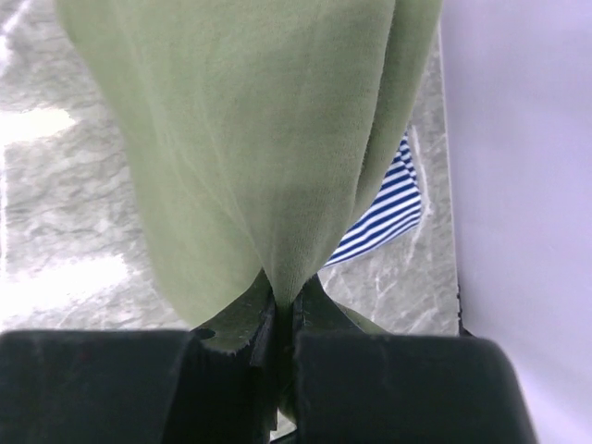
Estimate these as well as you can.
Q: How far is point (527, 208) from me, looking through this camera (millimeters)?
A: 346 mm
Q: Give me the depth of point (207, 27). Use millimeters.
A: 171 mm
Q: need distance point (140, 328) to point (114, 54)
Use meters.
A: 0.232 m
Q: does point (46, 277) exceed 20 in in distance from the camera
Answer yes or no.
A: no
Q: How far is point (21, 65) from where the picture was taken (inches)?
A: 10.1 in
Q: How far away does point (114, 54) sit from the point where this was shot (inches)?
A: 10.0 in
